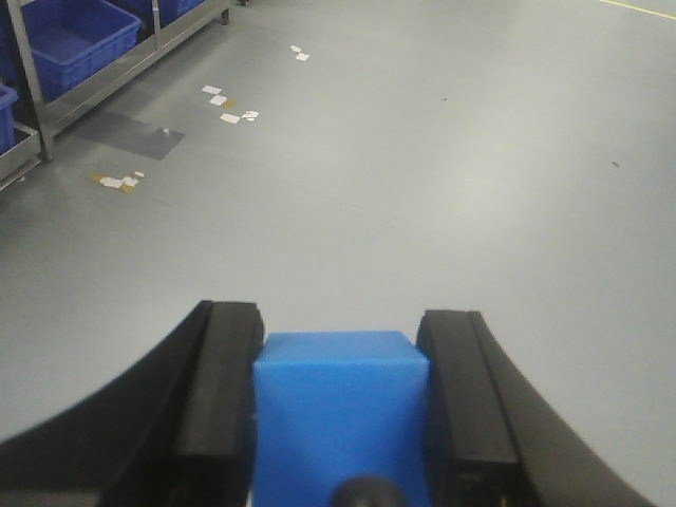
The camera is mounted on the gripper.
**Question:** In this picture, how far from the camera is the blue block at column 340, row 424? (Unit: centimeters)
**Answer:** About 11.1 cm.

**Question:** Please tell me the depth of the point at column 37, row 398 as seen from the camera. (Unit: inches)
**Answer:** Somewhere near 43.3 in.

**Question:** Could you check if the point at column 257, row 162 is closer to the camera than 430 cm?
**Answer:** Yes

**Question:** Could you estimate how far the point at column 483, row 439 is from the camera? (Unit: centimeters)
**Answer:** About 8.2 cm from the camera.

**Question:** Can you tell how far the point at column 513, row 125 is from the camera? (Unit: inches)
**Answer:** 83.7 in, roughly.

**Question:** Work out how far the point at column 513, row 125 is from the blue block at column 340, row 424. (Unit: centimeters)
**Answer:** approx 220.7 cm

